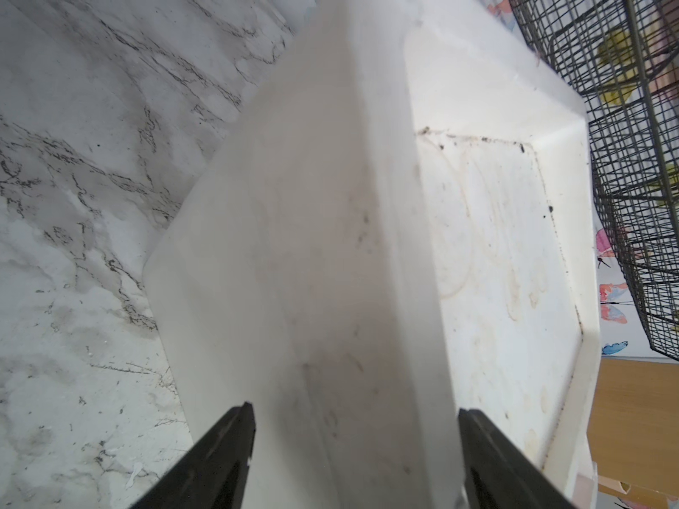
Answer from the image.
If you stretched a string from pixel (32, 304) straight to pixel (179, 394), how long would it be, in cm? Approximately 11.5 centimetres
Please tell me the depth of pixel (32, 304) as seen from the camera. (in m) Approximately 0.209 metres
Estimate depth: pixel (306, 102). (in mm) Approximately 62 millimetres
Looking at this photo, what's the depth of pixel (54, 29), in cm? Approximately 24.8 centimetres
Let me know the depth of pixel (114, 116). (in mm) Approximately 262 millimetres
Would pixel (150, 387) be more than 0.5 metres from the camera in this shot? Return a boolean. False
